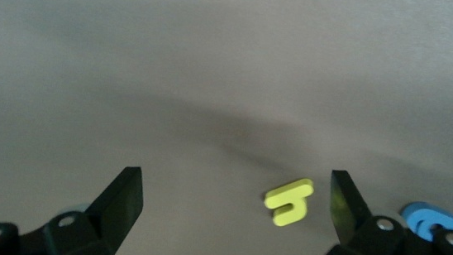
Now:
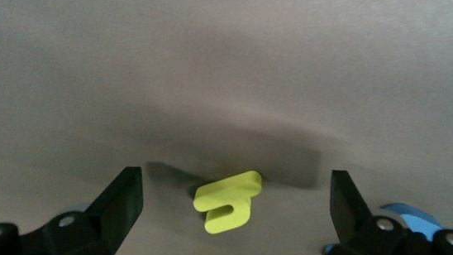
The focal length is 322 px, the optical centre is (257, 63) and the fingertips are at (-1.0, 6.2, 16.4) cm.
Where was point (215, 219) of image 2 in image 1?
[281, 215]
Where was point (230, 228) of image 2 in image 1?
[292, 222]
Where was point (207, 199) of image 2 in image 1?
[274, 199]
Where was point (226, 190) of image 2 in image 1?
[288, 192]
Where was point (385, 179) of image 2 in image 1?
[406, 182]
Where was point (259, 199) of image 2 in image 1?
[313, 198]
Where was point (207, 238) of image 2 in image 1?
[275, 229]
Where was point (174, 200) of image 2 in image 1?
[250, 201]
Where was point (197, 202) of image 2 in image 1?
[267, 201]
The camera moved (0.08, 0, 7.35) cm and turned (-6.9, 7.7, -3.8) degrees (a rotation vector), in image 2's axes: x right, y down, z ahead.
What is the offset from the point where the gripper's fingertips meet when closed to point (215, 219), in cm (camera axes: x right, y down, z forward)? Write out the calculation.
Match in image 1: (281, 215)
Lens distortion: small
Corrected for the turn = (281, 215) rotated by (6.9, -7.7, 3.8) degrees = (229, 170)
Disparity in y = 170 - 219 = -49 px
Pixels from centre = 170 - 63 = 107 px
Depth = (focal length * move down - pixels from centre * move ahead) / disparity = (322 * 0 - 107 * 7.35) / (-49) = (0 - 786.45) / (-49) = -786.45 / (-49) = 16.1 cm
Right of the camera = (x - centre x) * depth / focal length = (215 - 257) * 16.1 / 322 = -2.1 cm
Down from the camera = (y - centre y) * depth / focal length = (219 - 63) * 16.1 / 322 = 7.8 cm
From the fingertips = (right, down, depth) - fingertips = (-2.1, 7.8, 16.1) - (-1.0, 6.2, 16.4) = (-1.1, 1.6, -0.3) cm
Would closing now pinch that exact spot? maybe
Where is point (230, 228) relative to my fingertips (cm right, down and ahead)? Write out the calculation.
Match in image 1: (292, 222)
Lens distortion: small
Corrected for the turn = (292, 222) rotated by (6.9, -7.7, 3.8) degrees = (239, 176)
Disparity in y = 176 - 228 = -52 px
Pixels from centre = 176 - 63 = 113 px
Depth = (focal length * move down - pixels from centre * move ahead) / disparity = (322 * 0 - 113 * 7.35) / (-52) = (0 - 830.55) / (-52) = -830.55 / (-52) = 16.0 cm
Right of the camera = (x - centre x) * depth / focal length = (230 - 257) * 16.0 / 322 = -1.3 cm
Down from the camera = (y - centre y) * depth / focal length = (228 - 63) * 16.0 / 322 = 8.2 cm
From the fingertips = (right, down, depth) - fingertips = (-1.3, 8.2, 16.0) - (-1.0, 6.2, 16.4) = (-0.3, 2.0, -0.4) cm
Would closing now pinch that exact spot? no
